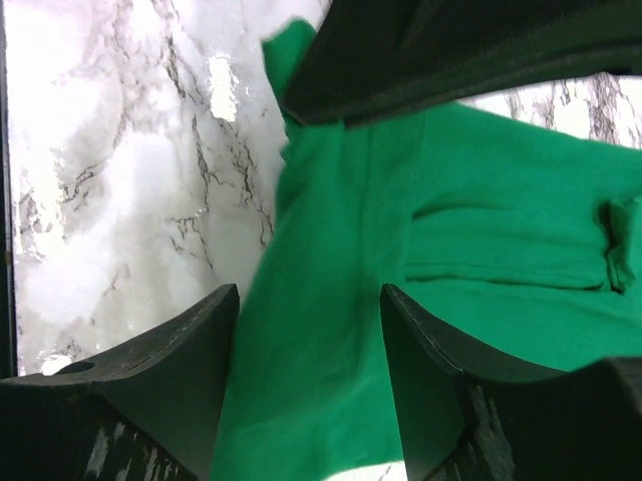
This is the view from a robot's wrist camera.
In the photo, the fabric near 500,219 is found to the right of the gripper.
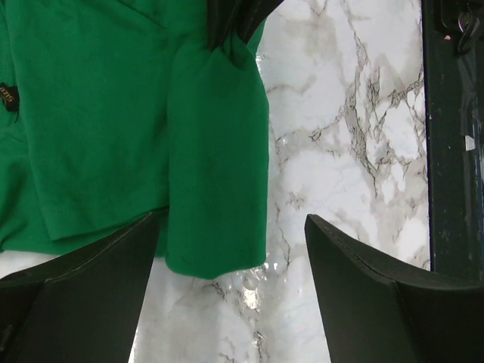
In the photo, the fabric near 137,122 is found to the left of the gripper.
